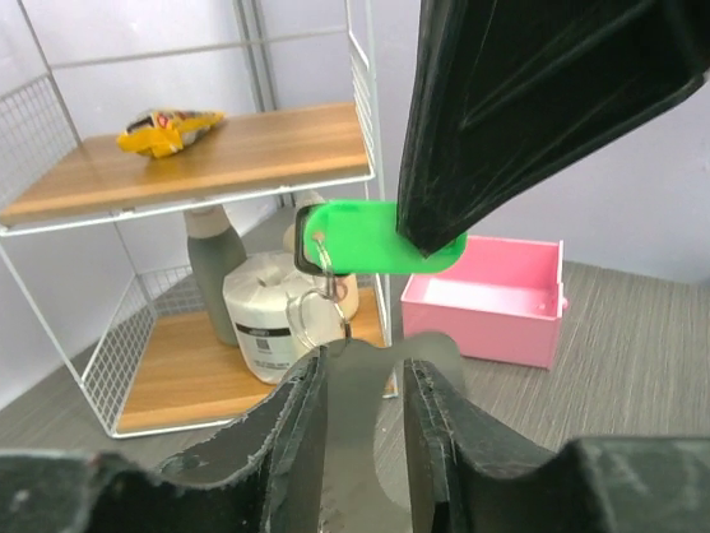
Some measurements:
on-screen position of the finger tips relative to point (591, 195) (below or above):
below
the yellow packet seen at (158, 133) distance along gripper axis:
12.1 in
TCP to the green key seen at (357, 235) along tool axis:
1.1 in
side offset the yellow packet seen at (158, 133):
7.2 in to the left
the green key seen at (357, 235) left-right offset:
0.1 in to the left
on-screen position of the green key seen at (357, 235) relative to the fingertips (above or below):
above
